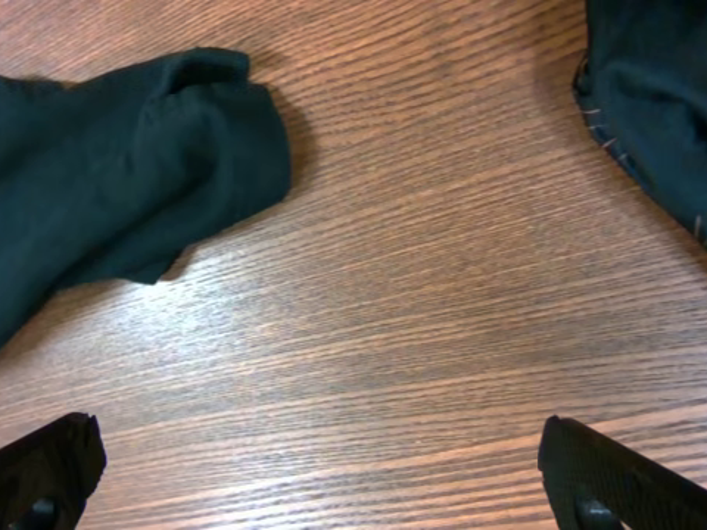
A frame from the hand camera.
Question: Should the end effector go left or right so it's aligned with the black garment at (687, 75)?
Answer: Right

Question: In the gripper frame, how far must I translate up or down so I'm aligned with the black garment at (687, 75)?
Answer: 64 millimetres up

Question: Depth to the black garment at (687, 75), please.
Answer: About 125 millimetres

